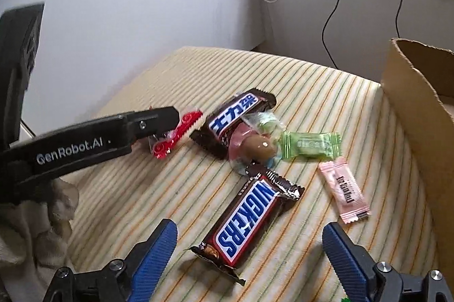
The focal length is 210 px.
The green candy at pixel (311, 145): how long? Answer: 0.048 meters.
